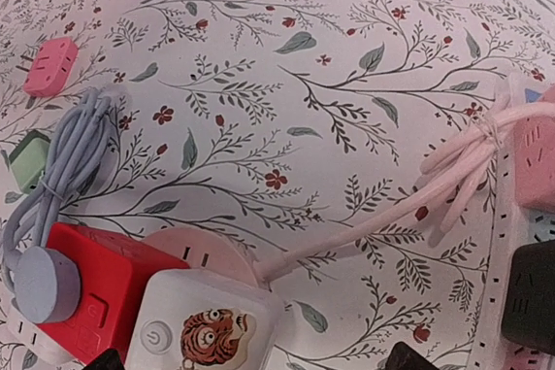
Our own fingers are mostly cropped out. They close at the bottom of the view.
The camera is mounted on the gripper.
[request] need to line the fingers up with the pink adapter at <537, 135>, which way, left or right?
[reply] Right
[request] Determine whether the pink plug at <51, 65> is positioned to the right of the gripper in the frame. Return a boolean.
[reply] False
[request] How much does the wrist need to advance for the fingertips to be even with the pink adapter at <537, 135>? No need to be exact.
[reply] 8 centimeters
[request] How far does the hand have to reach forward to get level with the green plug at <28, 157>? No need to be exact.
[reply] 17 centimeters
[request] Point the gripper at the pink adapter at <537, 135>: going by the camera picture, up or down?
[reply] Up
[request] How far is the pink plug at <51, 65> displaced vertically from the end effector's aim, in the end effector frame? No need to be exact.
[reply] Up: 9 centimeters
